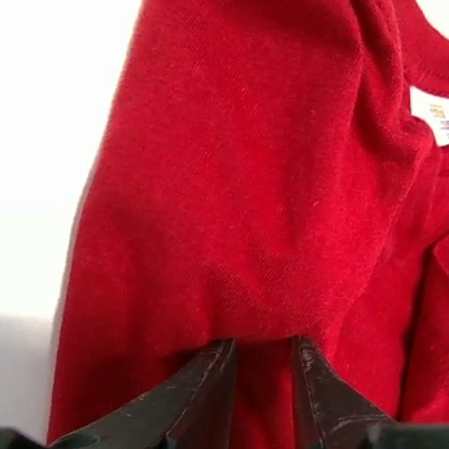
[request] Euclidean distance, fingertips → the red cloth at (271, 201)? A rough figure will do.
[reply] 4cm
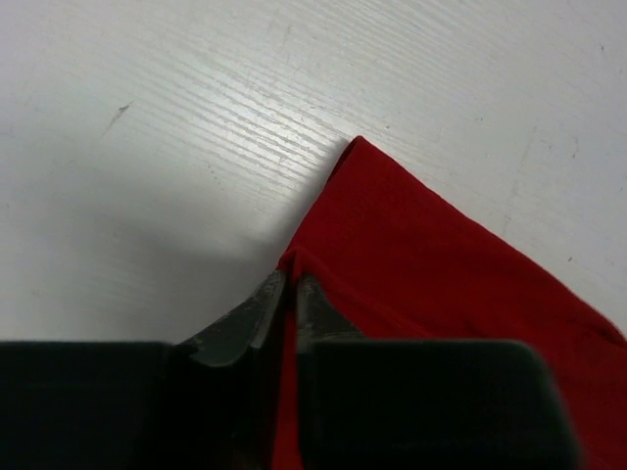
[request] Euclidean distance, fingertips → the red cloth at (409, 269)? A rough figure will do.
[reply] 8cm
